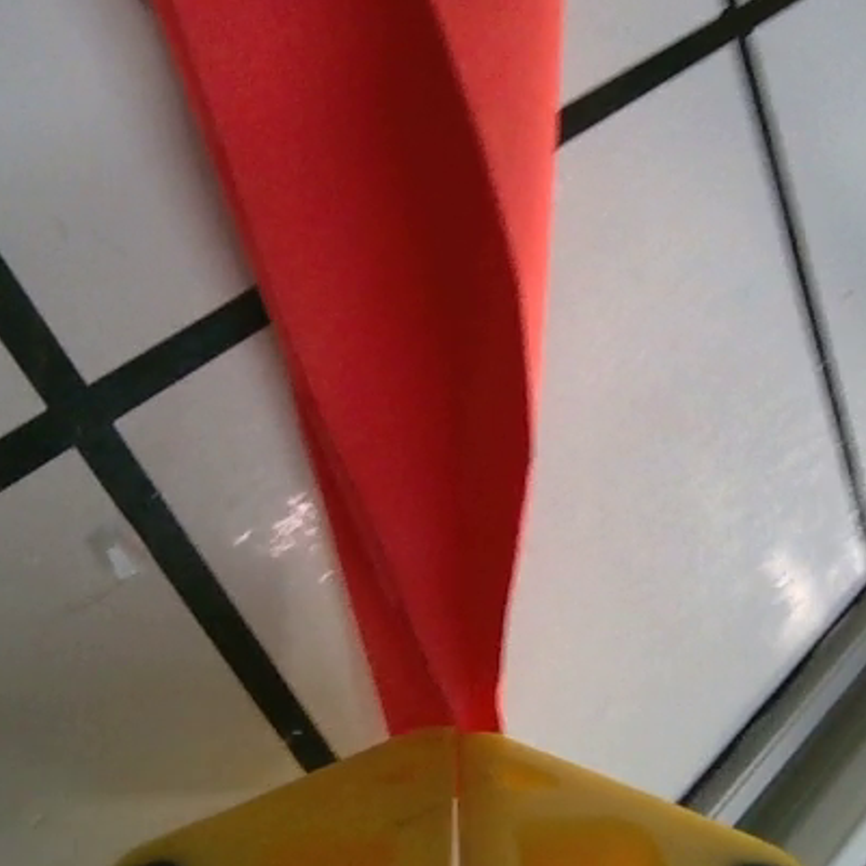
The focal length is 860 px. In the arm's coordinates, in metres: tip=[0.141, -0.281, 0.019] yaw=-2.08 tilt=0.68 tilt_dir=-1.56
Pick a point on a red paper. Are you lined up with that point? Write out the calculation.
Red paper: at (372, 78)
Going straight down, the gripper lands at: (403, 740)
Offset right in the picture ≈ -0.005 m
Offset up in the picture ≈ 0.073 m
Picture right, in the arm's axes = (cos(yaw), sin(yaw)) = (cos(-2.08), sin(-2.08)) = (-0.487, -0.873)
Picture up, in the arm's axes = (-sin(yaw), cos(yaw)) = (0.873, -0.487)
Move = offset right × picture right + offset up × picture up = -0.005 × (-0.487, -0.873) + 0.073 × (0.873, -0.487) = (0.066, -0.031) m
Goal = tip + move = (0.141, -0.281) + (0.066, -0.031) = (0.207, -0.312) m
Length of the move = √(0.066² + (-0.031)²) = 0.073 m
Lined up (within 0.02 m)? 0.073 ≥ 0.02, so no
